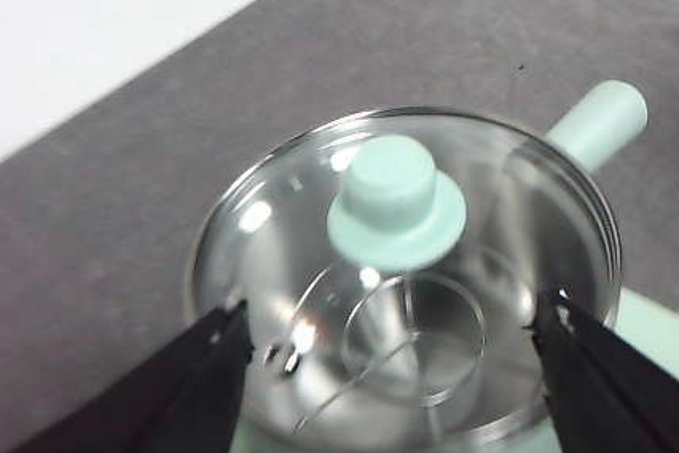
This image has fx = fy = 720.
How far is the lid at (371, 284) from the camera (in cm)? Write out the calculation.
Actual span ≈ 15.8 cm
Endpoints: (190, 308), (618, 252)
Span in pixels = √((618 - 190)² + (308 - 252)²) = 432 px
Depth = focal length × actual span / span in pixels = 720 × 15.8 / 432 = 26.3 cm
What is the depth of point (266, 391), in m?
0.256
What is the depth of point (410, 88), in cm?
58.4
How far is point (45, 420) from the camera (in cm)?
39.6
